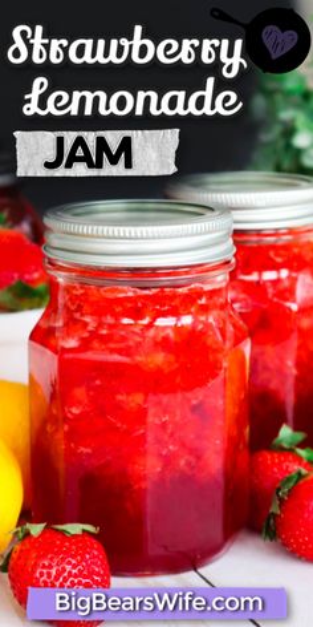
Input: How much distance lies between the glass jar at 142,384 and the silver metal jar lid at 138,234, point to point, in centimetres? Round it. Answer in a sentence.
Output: The estimated distance from the silver metal jar lid at 138,234 to the glass jar at 142,384 is 6 centimetres.
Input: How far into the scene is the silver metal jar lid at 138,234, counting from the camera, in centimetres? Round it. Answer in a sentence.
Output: In camera coordinates, the silver metal jar lid at 138,234 has a depth of 64 centimetres.
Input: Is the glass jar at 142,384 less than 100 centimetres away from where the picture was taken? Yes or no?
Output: Yes.
